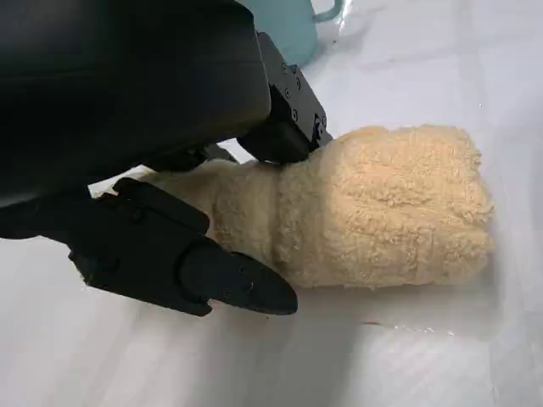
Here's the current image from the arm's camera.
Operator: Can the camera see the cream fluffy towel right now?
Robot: Yes
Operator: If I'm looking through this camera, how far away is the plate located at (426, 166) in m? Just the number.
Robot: Not in this picture
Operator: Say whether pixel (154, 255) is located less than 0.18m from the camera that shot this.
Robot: Yes
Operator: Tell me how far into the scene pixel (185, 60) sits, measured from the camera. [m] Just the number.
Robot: 0.069
